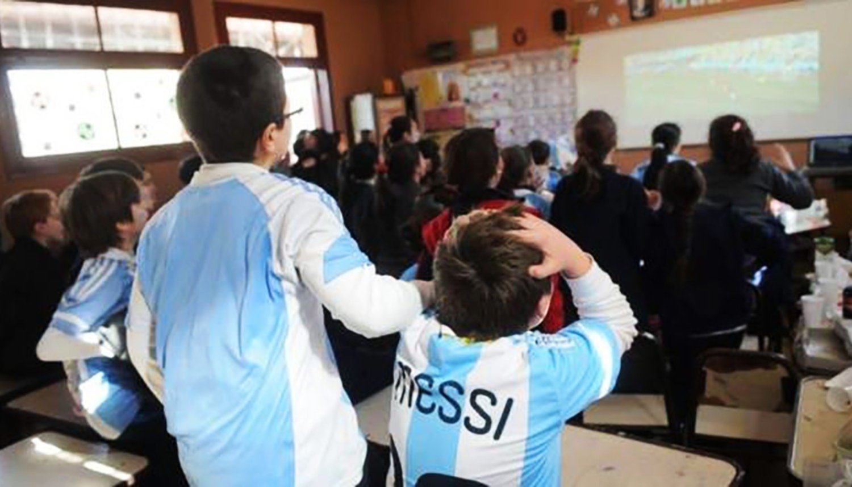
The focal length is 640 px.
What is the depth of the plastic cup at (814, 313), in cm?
194.4
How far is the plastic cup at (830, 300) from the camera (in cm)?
199.0
